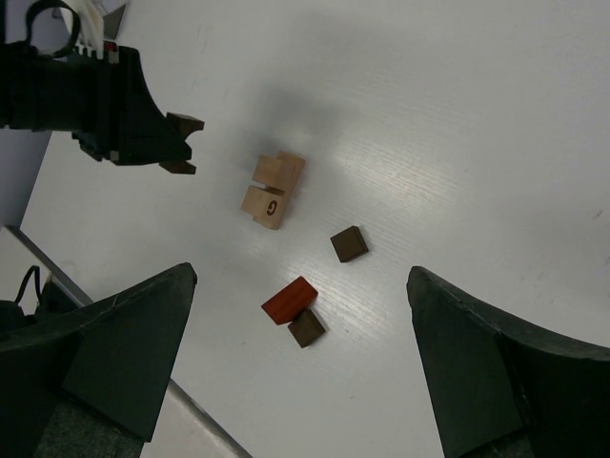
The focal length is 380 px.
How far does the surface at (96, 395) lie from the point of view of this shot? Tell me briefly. I'd estimate 8.5 cm.
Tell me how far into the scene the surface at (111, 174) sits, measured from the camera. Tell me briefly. 59.9 cm, roughly.
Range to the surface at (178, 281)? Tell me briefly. That's 13.5 cm.
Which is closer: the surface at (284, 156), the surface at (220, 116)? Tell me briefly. The surface at (284, 156), by the look of it.
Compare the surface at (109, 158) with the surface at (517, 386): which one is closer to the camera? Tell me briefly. The surface at (517, 386), I think.
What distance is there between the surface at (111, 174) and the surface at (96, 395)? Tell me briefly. The distance is about 59.6 cm.
